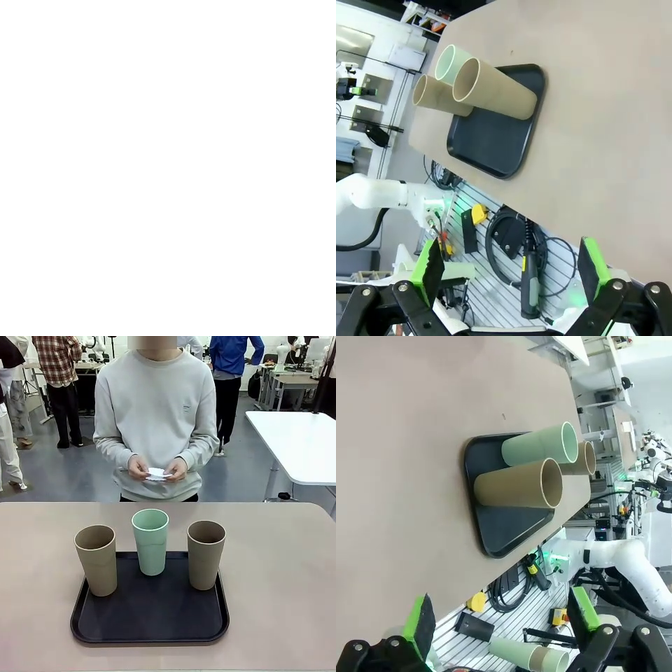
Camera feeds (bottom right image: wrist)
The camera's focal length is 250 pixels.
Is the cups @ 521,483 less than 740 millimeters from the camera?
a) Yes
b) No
a
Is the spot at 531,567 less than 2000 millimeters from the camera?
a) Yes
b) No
a
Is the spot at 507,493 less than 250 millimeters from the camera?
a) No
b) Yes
a
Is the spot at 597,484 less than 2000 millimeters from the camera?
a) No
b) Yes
a
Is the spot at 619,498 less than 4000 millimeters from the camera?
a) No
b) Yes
b
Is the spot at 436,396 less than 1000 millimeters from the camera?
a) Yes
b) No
a
